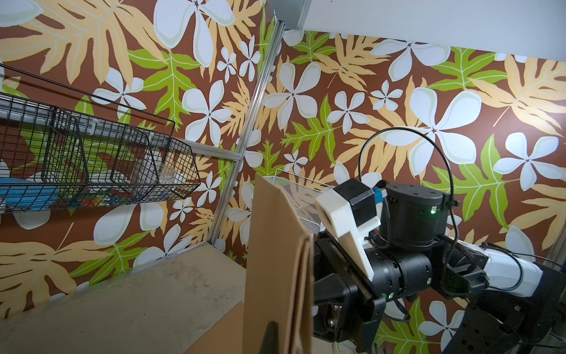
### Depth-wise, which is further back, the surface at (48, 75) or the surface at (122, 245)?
The surface at (122, 245).

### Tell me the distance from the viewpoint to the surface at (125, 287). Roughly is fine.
51 cm.

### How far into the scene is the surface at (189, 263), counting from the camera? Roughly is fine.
68 cm.

